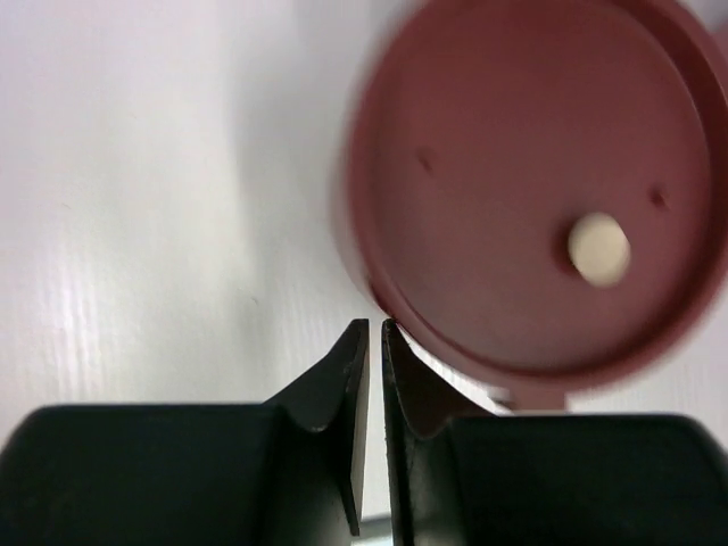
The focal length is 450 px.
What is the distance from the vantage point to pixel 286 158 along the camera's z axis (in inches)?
8.72

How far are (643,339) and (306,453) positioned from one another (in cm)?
15.0

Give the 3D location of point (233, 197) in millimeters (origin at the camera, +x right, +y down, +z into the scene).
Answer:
(-67, -38, 218)

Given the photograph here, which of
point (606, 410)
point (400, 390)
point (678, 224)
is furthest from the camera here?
point (606, 410)

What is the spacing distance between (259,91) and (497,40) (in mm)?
123

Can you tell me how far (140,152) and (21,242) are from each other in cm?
6.7

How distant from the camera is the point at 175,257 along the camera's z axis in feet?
0.703

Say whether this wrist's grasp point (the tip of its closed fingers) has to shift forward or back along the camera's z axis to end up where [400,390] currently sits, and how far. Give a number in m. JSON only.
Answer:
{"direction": "back", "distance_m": 0.062}

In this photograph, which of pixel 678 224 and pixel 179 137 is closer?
pixel 678 224

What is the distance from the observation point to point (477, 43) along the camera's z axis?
13.9 centimetres

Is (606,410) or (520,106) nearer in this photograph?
(520,106)

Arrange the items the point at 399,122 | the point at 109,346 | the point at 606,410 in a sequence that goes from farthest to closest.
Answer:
the point at 606,410, the point at 109,346, the point at 399,122

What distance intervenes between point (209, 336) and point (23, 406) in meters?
0.090

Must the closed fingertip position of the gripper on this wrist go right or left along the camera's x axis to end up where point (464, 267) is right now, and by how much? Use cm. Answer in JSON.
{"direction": "right", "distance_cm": 2.9}

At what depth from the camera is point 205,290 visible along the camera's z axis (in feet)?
0.714

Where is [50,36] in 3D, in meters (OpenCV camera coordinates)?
(-0.145, -0.108, 0.200)

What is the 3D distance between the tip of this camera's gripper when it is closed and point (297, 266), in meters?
0.088

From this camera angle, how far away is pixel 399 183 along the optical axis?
13.6 cm

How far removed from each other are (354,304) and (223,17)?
154mm

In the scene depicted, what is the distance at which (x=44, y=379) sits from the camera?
0.206 metres

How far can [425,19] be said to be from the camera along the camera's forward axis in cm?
13.2

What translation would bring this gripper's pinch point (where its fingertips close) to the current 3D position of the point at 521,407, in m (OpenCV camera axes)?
(0.051, 0.027, 0.004)

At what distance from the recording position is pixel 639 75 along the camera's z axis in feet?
0.488

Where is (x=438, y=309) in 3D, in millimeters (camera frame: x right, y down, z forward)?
(22, 12, 143)

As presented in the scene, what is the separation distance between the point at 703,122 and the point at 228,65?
0.201m

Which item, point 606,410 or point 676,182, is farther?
point 606,410

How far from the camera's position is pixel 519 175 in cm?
14.5
